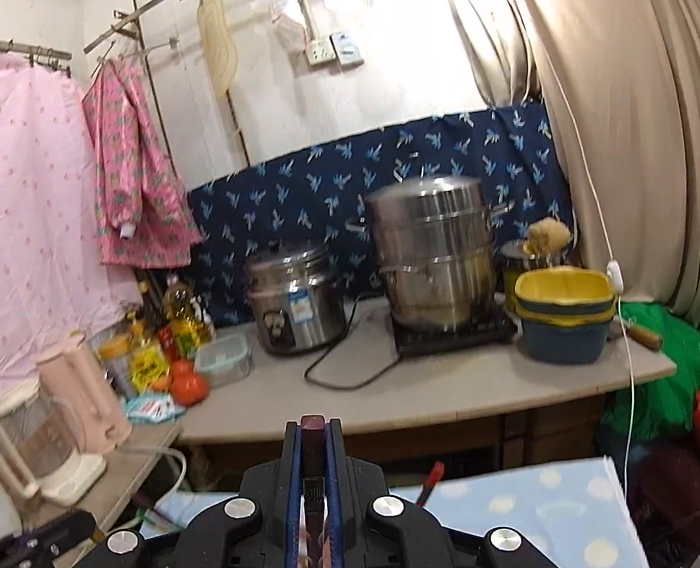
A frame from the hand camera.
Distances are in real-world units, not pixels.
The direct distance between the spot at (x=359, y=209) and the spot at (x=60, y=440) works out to 0.975 meters.
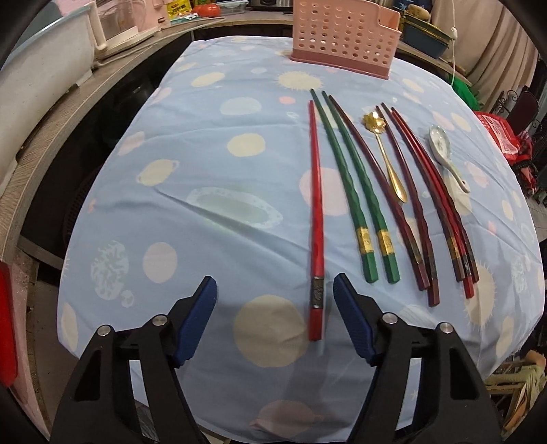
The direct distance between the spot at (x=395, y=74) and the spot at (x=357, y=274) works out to 0.425 meters.
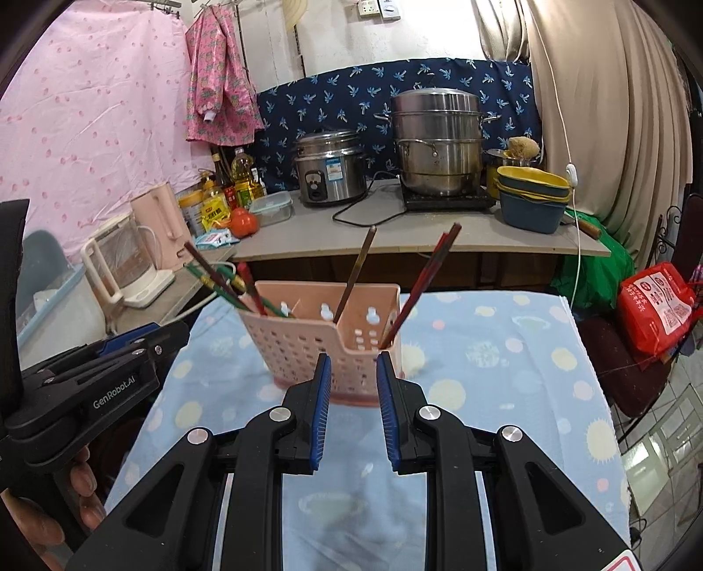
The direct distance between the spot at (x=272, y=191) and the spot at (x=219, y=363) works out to 1.050 meters.
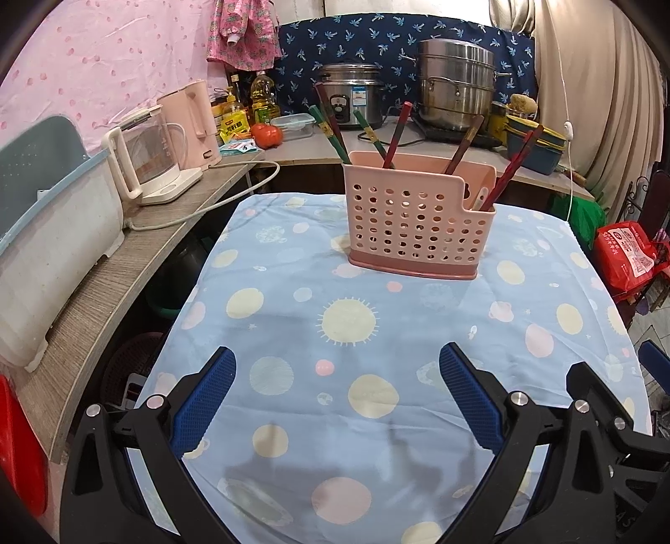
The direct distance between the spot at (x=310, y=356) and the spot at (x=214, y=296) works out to 0.172 meters.
